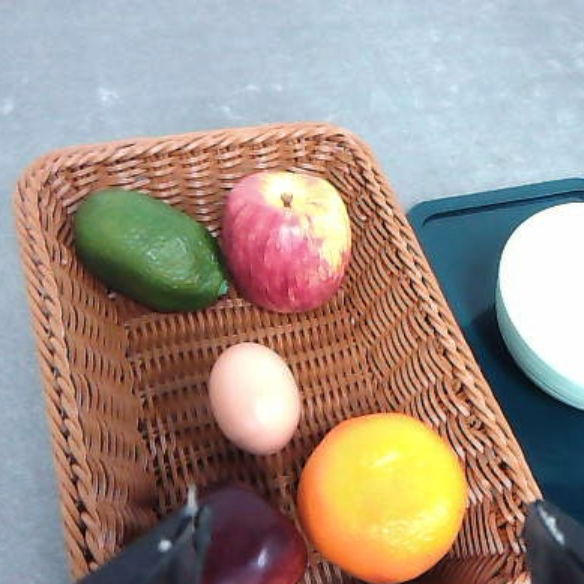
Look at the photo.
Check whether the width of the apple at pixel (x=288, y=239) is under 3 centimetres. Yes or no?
No
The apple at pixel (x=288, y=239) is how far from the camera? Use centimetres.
34.6 centimetres
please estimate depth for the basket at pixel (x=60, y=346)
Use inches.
12.2 inches
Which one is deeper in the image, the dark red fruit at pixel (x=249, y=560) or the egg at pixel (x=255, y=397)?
The egg
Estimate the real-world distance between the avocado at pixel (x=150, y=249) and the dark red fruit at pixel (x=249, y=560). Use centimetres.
17.0 centimetres
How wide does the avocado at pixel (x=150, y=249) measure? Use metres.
0.053 metres
